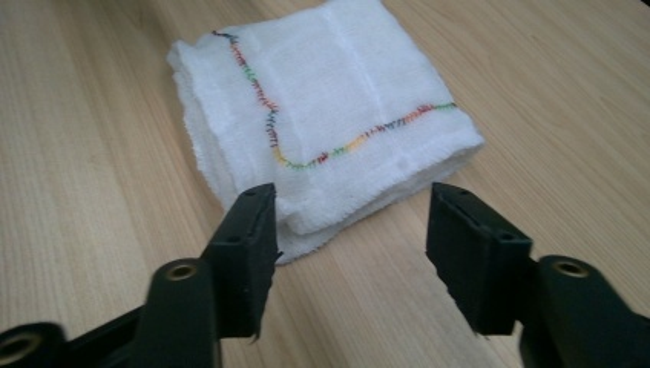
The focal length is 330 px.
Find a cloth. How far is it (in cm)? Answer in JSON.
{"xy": [324, 115], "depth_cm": 16.8}
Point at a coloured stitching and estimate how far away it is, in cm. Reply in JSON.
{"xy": [426, 108], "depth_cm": 17.6}
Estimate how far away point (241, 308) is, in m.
0.074
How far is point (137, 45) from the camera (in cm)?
20.7
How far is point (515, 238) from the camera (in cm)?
7.0
